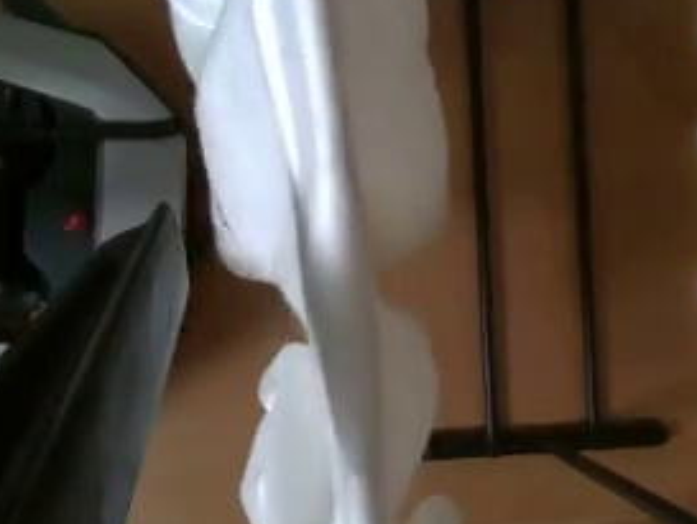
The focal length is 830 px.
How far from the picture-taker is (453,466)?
1.286 metres

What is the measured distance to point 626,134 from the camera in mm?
1263

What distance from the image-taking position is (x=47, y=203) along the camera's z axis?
97.7 cm

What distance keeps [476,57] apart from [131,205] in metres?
0.576

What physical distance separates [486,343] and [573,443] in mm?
212

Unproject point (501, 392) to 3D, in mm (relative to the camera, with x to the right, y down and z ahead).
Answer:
(240, 202, 1251)

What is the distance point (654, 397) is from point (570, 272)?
0.802 ft

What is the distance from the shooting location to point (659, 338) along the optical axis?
4.145ft

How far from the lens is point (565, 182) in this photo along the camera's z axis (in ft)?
4.124

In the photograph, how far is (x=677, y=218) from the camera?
1.267 m

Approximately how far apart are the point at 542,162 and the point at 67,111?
0.681 m

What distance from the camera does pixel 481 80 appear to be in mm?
1251

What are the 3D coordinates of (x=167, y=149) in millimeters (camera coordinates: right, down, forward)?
(-204, -128, 972)

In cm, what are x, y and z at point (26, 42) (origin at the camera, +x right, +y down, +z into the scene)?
(-36.3, -25.0, 97.9)

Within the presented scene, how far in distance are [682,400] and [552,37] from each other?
609 mm

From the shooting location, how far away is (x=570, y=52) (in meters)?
1.258

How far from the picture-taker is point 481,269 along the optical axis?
1250 millimetres
